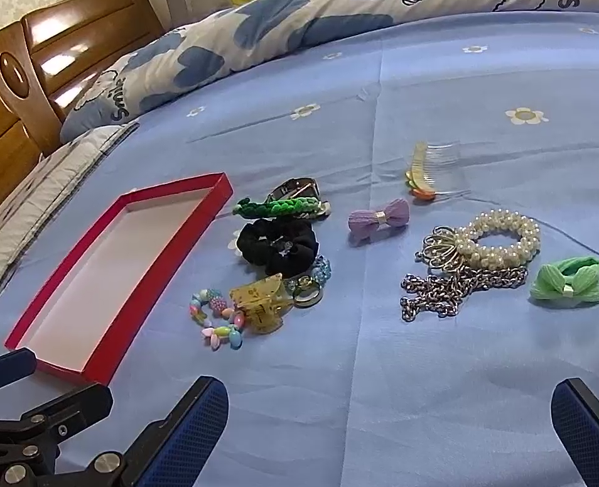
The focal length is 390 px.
| pixel [90, 276] z distance from camera (mm) | 445 |
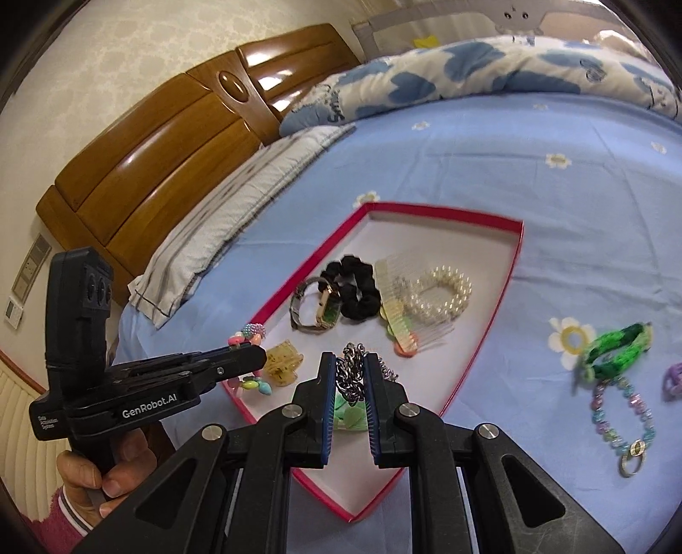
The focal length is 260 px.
| pixel [299, 228] z distance from camera (mm) | 425 |
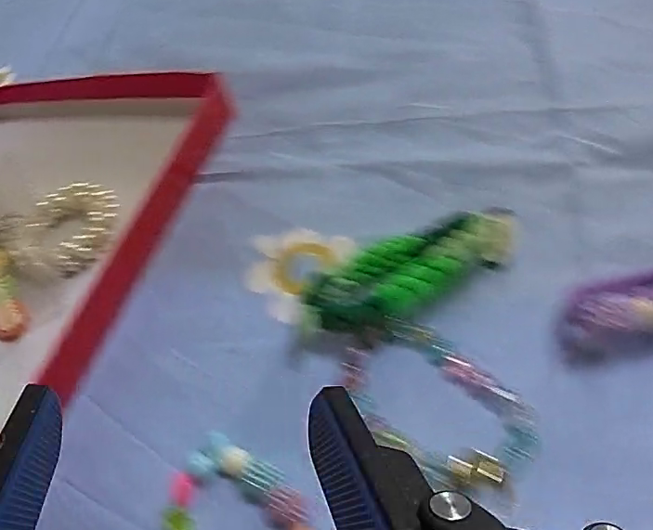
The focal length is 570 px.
| pixel [595, 363] z distance from camera (mm) | 184 |
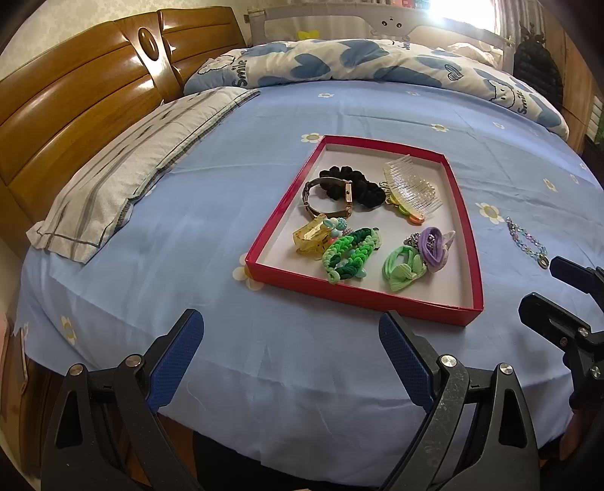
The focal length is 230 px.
| pixel [437, 93] z distance from camera (mm) | 599 |
